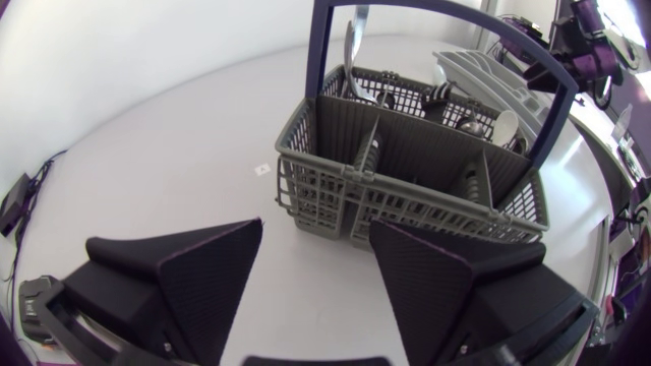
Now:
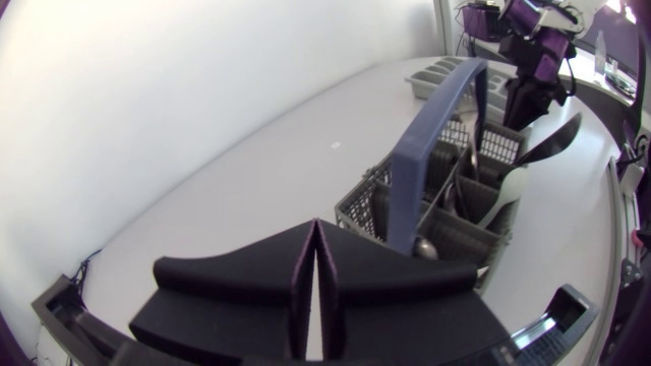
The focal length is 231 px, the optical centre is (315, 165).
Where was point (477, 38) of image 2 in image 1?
[510, 52]
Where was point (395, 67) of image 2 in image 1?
[423, 42]
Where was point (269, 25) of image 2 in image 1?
out of view
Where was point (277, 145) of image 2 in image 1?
[279, 73]
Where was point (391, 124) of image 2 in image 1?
hidden
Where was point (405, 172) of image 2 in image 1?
moved
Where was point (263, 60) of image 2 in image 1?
out of view
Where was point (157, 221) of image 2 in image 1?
[129, 123]
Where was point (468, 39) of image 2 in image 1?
[500, 49]
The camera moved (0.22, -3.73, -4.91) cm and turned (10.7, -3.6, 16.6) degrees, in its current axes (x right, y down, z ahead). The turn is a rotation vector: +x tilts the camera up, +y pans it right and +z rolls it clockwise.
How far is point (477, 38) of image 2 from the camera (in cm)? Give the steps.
Match in image 1: (510, 52)
Lens distortion: too large to triangulate
Depth ≈ 97.2 cm
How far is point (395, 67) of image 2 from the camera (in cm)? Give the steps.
Match in image 1: (423, 42)
Lens distortion: too large to triangulate
Depth ≈ 78.6 cm
